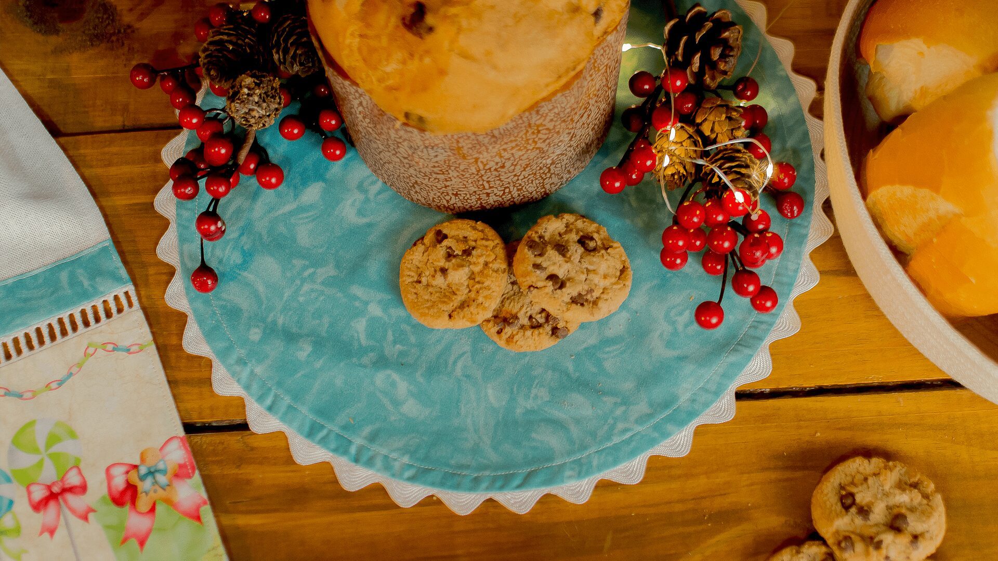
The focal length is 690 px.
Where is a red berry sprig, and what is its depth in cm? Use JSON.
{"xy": [708, 205], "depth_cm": 34.2}
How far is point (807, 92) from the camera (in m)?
0.384
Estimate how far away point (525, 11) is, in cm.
24.2
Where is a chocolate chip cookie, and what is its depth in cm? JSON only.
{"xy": [573, 267], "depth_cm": 34.9}
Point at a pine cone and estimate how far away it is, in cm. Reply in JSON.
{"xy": [232, 52], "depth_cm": 34.5}
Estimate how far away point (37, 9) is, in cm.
41.1
